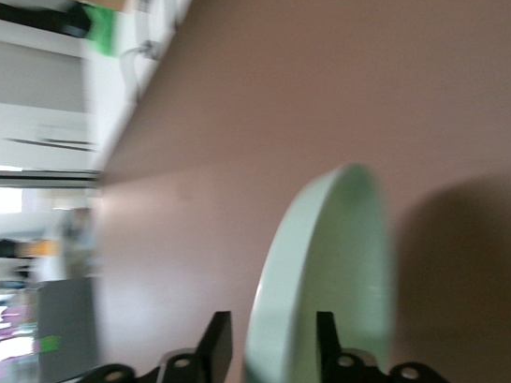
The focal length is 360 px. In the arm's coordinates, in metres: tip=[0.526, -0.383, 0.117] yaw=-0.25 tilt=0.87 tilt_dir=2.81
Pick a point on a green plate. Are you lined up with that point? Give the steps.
Green plate: pixel (338, 257)
Going straight down, the gripper lands at: (421, 281)
Gap right in the image ≈ -0.018 m
Gap up in the image ≈ 0.022 m
Image right, in the arm's axes = (cos(yaw), sin(yaw)) = (cos(-0.25), sin(-0.25)) = (0.969, -0.247)
Image up, in the arm's axes = (-sin(yaw), cos(yaw)) = (0.247, 0.969)
Move = gap right * image right + gap up * image up = -0.018 * (0.969, -0.247) + 0.022 * (0.247, 0.969) = (-0.012, 0.026) m
Goal = tip + move = (0.526, -0.383) + (-0.012, 0.026) = (0.514, -0.357) m
Distance to move = sqrt((-0.012)^2 + 0.026^2) = 0.029 m
Lined up (within 0.02 m)? 0.029 >= 0.02, so no
